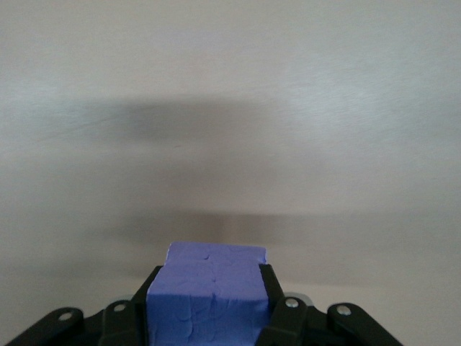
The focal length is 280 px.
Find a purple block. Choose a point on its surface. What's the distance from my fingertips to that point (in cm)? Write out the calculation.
Where the fingertips would meet: at (213, 275), depth ≈ 16.4 cm
Purple block: at (207, 295), depth ≈ 11.3 cm
Forward = object depth − fingertip depth = 11.3 − 16.4 = -5.1 cm
Right of the fingertips ≈ 0.1 cm
Down from the fingertips ≈ -1.0 cm
Total distance = √(forward² + right² + down²) = √((-5.1)² + 0.1² + (-1.0)²) = 5.2 cm
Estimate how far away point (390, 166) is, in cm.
21.3
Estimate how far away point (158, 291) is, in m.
0.114
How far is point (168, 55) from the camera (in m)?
0.208
